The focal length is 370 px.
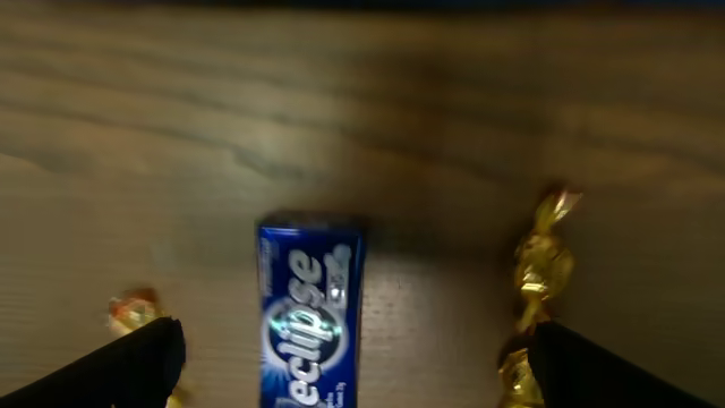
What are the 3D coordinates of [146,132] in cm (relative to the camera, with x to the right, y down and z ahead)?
(-8.4, -3.0, 14.5)

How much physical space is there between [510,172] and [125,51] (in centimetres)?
15.3

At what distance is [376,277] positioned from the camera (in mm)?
152

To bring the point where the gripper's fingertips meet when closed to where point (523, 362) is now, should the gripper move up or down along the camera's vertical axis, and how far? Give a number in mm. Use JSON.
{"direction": "down", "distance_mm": 32}

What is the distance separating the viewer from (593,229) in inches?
5.71

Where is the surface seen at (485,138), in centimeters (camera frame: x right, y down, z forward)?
(4.7, -2.6, 14.0)

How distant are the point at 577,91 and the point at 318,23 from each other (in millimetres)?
98

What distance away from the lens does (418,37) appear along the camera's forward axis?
134mm

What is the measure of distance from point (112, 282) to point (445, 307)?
0.14m

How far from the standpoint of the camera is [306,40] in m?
0.14

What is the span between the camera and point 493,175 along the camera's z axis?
0.467ft

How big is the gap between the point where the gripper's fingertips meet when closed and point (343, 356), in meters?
0.04

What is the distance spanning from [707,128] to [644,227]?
0.136 feet

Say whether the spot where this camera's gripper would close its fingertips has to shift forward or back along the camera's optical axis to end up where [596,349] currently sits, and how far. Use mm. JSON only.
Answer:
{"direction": "back", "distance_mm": 21}

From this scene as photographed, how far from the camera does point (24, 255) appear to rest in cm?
15.7

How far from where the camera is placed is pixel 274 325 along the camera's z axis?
13.0 centimetres

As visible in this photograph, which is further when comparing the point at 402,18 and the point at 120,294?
the point at 120,294

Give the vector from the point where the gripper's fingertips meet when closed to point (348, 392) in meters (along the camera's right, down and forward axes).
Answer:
(-0.005, 0.038, 0.037)

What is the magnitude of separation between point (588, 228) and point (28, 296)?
0.24m

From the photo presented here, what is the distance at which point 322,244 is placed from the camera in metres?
0.12

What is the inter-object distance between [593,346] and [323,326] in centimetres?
8.2

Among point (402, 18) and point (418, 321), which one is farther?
point (418, 321)

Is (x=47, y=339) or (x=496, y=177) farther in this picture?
(x=47, y=339)

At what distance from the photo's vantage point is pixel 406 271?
15.1 cm

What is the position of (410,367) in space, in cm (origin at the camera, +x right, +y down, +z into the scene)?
(2.2, 6.9, 15.9)
